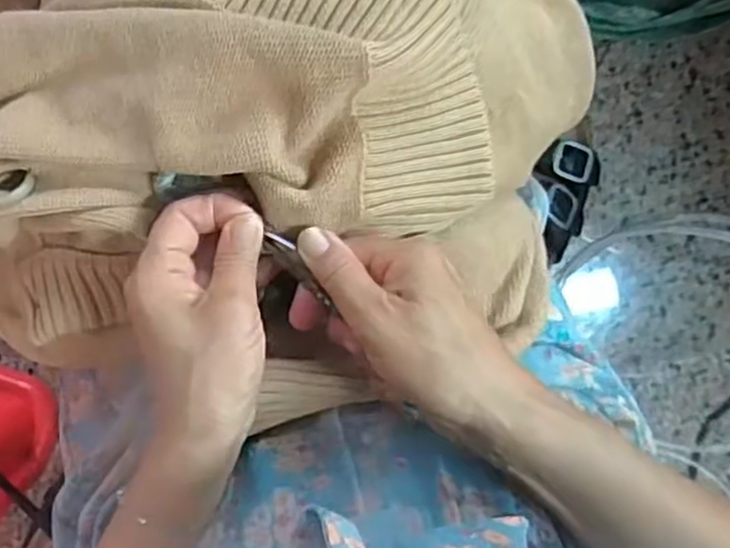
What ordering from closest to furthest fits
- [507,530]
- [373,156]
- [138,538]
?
[507,530], [138,538], [373,156]

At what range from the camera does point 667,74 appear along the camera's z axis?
2.717 feet

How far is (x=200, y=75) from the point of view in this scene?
348 millimetres

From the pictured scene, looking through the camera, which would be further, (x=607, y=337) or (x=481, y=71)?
(x=607, y=337)

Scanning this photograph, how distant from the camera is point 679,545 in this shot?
337mm

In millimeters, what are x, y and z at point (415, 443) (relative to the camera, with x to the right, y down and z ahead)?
(23, 85, 389)

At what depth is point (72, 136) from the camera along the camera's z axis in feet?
1.19

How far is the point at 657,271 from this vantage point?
2.801 feet

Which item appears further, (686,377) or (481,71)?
(686,377)

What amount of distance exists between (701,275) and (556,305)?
442 mm

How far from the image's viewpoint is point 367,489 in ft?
1.20

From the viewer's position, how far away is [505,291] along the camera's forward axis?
17.59 inches

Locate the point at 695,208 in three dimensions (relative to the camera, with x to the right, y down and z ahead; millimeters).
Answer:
(344, -72, 853)

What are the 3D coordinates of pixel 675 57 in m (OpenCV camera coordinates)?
(0.318, -0.228, 0.825)

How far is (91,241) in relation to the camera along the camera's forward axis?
1.224ft

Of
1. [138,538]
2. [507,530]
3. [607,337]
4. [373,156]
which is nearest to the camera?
[507,530]

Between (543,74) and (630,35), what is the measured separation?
1.295 ft

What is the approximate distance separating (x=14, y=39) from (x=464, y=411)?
0.28 metres

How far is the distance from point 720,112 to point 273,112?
0.64 m

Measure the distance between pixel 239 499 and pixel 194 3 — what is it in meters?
0.25

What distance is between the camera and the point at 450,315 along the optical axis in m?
0.34

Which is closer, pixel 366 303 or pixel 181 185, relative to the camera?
pixel 366 303

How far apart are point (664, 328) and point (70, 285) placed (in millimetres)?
670
